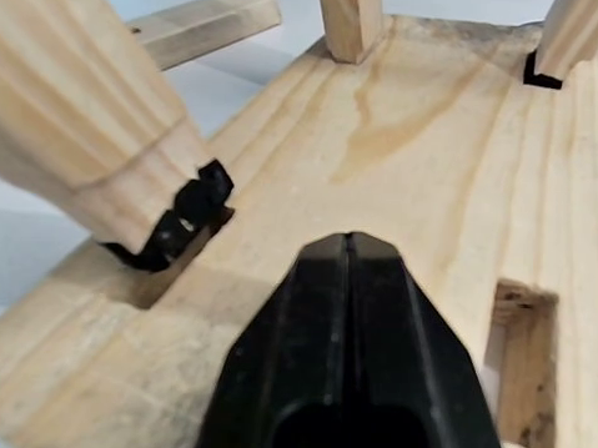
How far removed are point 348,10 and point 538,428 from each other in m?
0.169

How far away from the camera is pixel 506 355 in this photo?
100 millimetres

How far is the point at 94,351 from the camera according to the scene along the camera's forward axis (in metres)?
0.090

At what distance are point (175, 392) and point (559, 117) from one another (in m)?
0.159

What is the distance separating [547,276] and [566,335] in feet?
0.056

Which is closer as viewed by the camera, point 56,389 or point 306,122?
point 56,389

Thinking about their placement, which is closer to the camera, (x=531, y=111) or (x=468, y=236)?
(x=468, y=236)

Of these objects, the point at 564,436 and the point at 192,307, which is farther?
the point at 192,307

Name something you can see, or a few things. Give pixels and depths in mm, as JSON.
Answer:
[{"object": "seat board", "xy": [431, 152], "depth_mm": 131}]

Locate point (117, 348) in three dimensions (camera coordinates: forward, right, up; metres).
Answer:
(0.091, -0.041, -0.029)

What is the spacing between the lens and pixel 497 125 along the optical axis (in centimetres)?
13.9

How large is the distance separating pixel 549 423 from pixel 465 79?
0.141 metres

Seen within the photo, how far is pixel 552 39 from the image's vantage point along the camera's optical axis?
0.147 m

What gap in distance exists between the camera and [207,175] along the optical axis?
4.29 inches

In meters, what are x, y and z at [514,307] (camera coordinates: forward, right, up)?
(0.101, 0.060, -0.023)

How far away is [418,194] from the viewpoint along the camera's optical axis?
0.118 meters

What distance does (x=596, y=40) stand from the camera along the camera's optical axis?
140 millimetres

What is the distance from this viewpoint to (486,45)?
185mm
